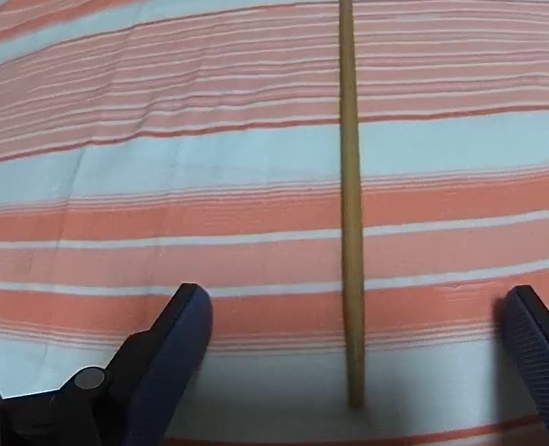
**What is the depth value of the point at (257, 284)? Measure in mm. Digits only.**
126

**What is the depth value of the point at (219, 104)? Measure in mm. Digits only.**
163

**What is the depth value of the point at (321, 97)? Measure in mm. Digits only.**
157

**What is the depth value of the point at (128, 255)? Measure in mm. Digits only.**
137

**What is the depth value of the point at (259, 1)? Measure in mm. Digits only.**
196

